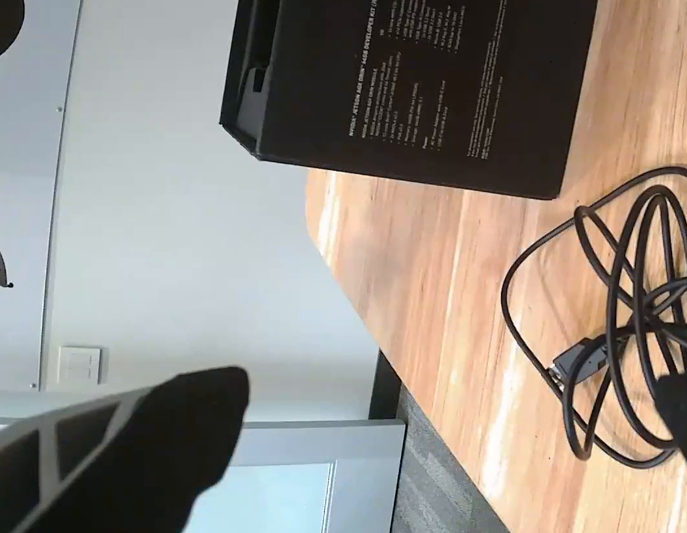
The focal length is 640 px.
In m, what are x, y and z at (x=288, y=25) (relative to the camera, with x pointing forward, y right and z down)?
(0.257, -0.024, -0.099)

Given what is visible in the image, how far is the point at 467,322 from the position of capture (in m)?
0.40

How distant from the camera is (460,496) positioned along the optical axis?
1942mm

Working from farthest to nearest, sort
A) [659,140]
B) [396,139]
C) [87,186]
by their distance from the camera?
[87,186] → [396,139] → [659,140]

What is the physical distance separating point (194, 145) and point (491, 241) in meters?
1.81

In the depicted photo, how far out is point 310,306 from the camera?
2281 mm

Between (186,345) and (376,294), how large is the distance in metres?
1.73

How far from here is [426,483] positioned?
7.168 ft

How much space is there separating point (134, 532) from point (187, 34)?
2.09m

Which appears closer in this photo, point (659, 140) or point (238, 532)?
point (659, 140)

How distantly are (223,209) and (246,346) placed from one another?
48.1cm

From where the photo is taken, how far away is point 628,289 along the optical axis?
262mm

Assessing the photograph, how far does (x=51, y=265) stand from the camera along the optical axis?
79.74 inches

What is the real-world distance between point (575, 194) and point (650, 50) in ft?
0.26

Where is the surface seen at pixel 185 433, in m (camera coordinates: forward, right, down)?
(0.094, -0.023, 0.024)

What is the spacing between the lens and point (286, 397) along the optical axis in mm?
2334

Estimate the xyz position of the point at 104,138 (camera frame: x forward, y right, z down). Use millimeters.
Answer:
(1984, -740, -390)

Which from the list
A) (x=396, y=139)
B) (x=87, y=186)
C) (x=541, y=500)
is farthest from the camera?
(x=87, y=186)

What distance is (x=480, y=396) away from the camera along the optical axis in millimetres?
379

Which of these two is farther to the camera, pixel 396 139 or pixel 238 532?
pixel 238 532

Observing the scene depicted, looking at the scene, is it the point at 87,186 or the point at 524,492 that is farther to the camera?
the point at 87,186

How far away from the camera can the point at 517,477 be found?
335 millimetres

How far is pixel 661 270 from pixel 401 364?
0.28 meters
